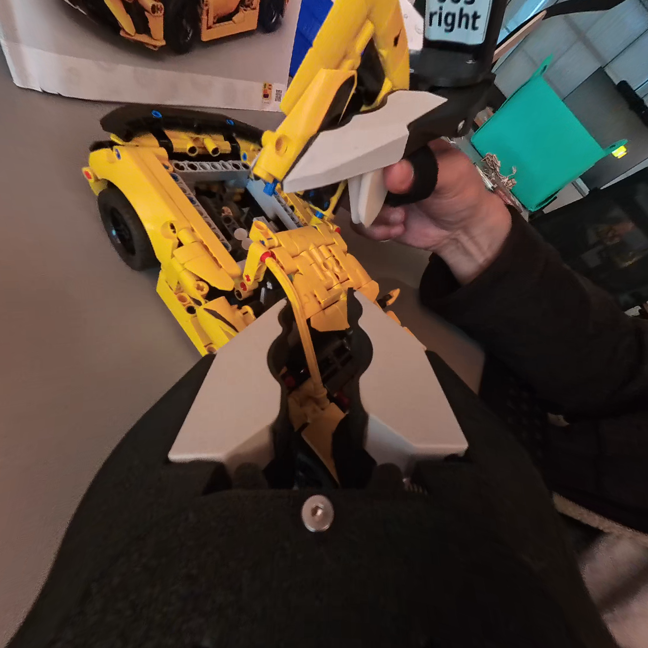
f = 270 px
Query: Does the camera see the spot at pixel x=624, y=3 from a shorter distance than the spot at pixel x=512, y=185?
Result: nope
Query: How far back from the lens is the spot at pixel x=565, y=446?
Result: 30.3 centimetres
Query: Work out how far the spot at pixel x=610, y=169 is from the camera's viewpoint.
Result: 457.3 centimetres
